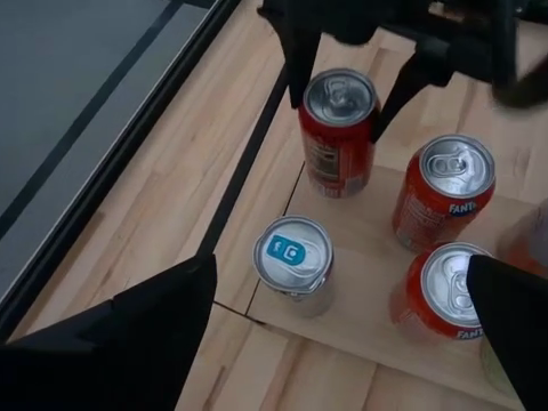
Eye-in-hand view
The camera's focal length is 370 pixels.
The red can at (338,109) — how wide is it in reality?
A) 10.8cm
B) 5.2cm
B) 5.2cm
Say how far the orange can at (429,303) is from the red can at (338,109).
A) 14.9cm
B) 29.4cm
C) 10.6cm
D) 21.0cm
A) 14.9cm
